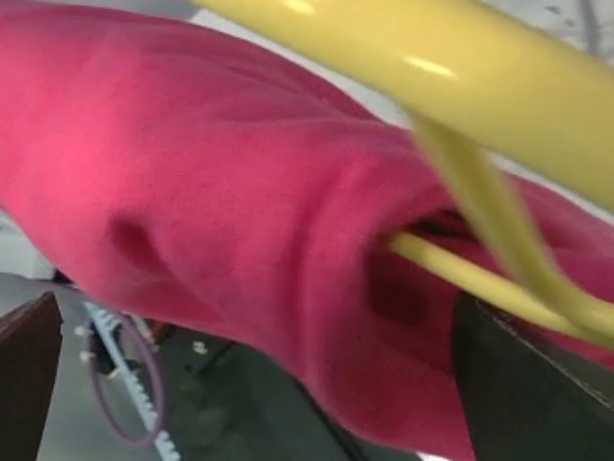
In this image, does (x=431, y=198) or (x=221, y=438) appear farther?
(x=221, y=438)

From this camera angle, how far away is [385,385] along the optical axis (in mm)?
156

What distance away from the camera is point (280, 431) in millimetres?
527

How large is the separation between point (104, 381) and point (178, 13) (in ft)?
1.454

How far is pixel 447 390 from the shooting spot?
0.523ft

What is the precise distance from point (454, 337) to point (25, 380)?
8.6 centimetres

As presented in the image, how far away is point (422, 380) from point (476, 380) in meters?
0.024

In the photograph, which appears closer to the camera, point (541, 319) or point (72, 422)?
point (541, 319)

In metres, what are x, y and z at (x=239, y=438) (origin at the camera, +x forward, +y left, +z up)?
(0.539, 0.053, -0.161)

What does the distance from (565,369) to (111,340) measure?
0.594 meters

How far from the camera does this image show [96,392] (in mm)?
618

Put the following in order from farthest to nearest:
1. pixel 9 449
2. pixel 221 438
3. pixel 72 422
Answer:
pixel 72 422 > pixel 221 438 > pixel 9 449

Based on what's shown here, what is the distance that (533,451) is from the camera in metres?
0.108

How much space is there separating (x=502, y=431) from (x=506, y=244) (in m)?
0.037

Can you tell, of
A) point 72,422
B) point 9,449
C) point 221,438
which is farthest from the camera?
point 72,422

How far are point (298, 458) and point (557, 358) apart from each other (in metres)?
0.433

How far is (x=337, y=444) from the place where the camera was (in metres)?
0.504

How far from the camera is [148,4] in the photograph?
80.5cm

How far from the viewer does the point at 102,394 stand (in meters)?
0.619

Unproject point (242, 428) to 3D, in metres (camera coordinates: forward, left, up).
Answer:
(0.542, 0.050, -0.154)

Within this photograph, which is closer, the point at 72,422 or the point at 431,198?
the point at 431,198

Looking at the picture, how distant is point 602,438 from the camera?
0.086 meters

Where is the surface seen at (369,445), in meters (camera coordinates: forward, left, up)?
(0.499, -0.044, -0.152)
